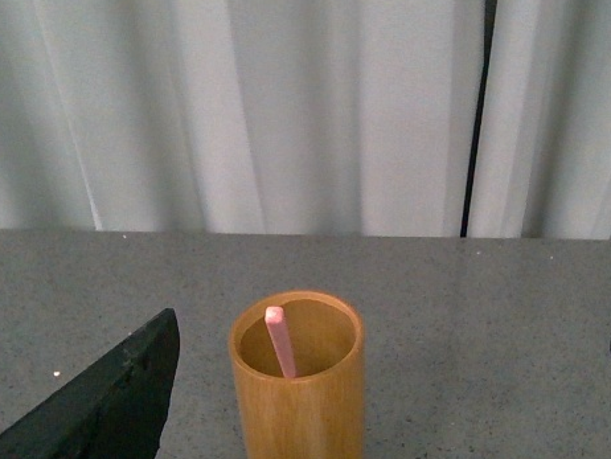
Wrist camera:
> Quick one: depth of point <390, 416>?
41.9 cm
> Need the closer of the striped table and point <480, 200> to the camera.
no striped table in view
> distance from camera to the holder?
29.8 cm
